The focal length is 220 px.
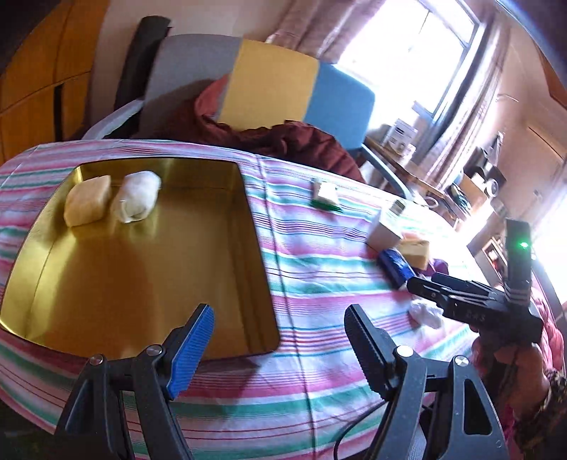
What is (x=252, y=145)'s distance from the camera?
0.686 m

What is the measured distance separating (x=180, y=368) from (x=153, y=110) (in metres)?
1.062

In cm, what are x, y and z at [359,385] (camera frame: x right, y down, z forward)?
(8.6, 14.9, 18.7)

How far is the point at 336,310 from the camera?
0.815ft

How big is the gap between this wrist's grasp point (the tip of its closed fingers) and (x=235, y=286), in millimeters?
111

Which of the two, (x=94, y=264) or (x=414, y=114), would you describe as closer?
(x=94, y=264)

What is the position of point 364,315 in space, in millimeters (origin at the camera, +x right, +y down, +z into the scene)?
(43, 35, 99)

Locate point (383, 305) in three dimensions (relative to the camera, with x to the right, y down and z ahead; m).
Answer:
(0.153, 0.085, 0.281)

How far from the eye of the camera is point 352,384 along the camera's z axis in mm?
186

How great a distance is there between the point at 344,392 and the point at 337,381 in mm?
15

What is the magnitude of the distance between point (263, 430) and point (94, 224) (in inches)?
12.12

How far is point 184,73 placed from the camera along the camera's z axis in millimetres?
650

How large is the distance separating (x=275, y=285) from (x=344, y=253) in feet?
0.454

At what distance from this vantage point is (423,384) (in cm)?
5.1

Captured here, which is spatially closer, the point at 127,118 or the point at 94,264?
the point at 94,264

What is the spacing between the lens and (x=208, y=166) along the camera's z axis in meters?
0.302

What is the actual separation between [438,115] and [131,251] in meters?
2.109

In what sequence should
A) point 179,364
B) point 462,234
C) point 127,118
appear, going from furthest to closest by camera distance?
point 462,234 → point 127,118 → point 179,364

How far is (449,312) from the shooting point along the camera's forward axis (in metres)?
0.138

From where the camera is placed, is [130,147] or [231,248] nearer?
[231,248]

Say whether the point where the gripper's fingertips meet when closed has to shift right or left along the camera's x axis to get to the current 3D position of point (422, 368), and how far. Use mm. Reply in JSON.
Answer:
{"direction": "right", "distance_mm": 54}

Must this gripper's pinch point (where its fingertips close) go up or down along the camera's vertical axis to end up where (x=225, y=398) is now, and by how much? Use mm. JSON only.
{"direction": "down", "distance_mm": 93}

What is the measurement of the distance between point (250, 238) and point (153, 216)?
146mm

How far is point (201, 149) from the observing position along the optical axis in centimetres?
42.1

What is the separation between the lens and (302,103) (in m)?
0.851

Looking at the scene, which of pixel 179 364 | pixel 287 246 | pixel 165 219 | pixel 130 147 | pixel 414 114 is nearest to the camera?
pixel 179 364

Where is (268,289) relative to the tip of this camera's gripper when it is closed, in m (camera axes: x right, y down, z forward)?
(-0.008, 0.000, 0.044)
